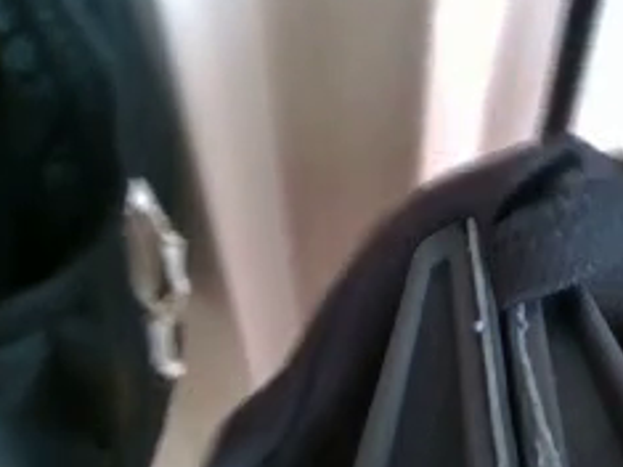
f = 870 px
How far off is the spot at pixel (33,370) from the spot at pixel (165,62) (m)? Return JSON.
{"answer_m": 0.343}
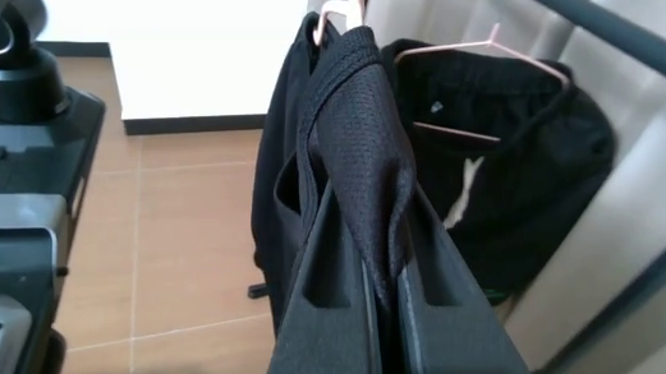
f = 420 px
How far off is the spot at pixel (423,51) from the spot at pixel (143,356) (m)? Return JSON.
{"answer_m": 1.109}
